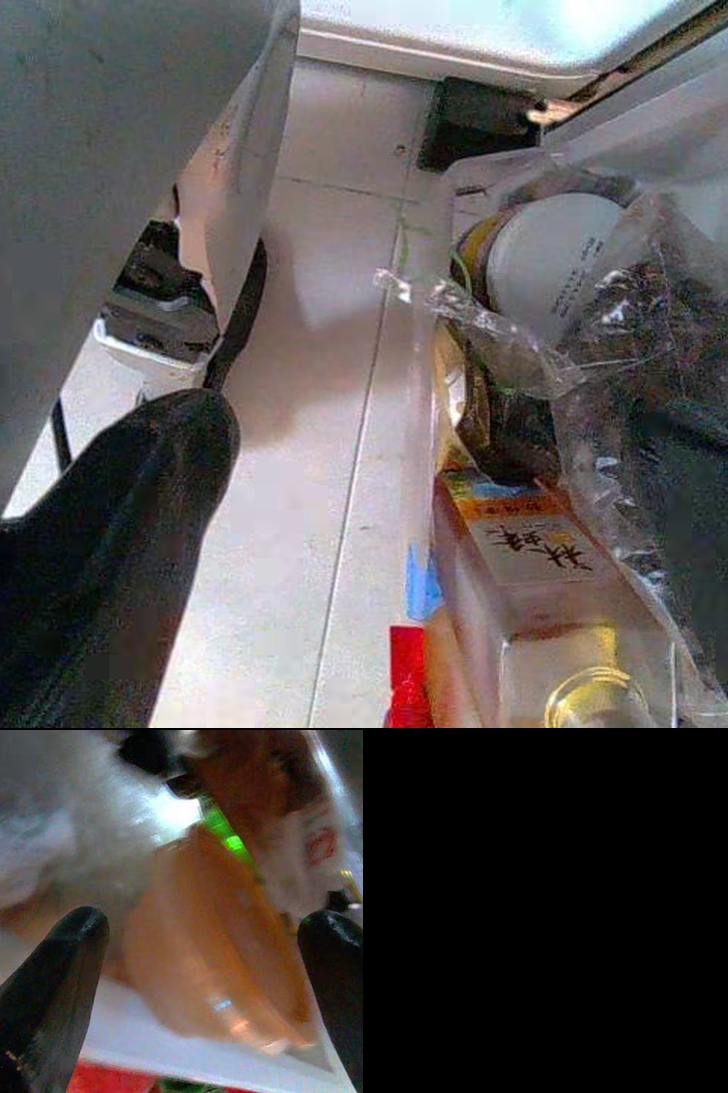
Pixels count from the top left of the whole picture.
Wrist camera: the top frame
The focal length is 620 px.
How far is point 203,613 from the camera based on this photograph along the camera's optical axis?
0.602 metres

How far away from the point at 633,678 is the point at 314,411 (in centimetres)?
39.7

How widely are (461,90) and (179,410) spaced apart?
48.2 centimetres

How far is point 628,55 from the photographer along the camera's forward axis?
390mm

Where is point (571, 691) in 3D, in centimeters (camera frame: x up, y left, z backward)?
(-11.7, -7.4, -22.2)

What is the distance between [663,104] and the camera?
0.269 meters

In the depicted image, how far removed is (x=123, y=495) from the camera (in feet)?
0.217

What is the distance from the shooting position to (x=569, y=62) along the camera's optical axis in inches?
17.34

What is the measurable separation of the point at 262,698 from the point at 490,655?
0.461m

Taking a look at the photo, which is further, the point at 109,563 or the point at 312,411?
the point at 312,411

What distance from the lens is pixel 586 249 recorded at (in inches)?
11.31

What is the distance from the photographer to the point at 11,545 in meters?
0.061

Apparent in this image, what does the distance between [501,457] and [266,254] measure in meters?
0.322

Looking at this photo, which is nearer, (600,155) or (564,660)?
(564,660)

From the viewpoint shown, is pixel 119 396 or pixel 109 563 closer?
pixel 109 563

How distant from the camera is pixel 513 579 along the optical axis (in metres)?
0.256

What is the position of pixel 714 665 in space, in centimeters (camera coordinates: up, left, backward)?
(-3.9, -4.6, -8.1)
